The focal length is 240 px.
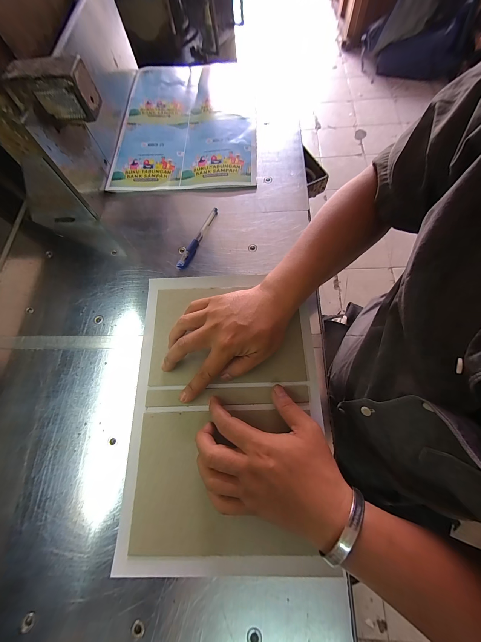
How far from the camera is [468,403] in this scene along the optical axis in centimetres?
19.5

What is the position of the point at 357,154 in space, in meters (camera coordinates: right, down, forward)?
(0.730, -1.040, 1.484)

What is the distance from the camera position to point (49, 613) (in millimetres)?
288

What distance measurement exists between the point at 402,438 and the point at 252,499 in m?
0.17

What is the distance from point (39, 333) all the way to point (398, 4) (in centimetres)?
235.3

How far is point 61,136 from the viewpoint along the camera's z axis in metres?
0.40

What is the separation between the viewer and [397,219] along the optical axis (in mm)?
283

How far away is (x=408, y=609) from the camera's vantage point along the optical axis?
0.653ft

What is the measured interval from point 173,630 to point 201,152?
76.6 cm

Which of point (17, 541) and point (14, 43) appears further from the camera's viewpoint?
point (14, 43)

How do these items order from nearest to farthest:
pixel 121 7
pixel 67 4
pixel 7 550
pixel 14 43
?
pixel 7 550 → pixel 14 43 → pixel 67 4 → pixel 121 7

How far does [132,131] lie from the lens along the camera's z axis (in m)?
0.57

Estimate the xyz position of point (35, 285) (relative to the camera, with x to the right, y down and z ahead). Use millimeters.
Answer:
(-374, -66, 444)

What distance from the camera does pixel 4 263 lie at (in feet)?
1.51

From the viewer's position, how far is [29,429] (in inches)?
14.19

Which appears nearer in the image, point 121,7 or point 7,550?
point 7,550

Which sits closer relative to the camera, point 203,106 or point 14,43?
point 14,43

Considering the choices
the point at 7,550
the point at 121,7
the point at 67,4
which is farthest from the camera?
the point at 121,7

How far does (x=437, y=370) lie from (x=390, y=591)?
0.19 meters

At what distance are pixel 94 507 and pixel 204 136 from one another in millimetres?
712

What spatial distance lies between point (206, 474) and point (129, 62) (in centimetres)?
94.2

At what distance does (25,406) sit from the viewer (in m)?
0.37

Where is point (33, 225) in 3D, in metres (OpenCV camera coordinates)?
(-0.429, -0.198, 0.503)
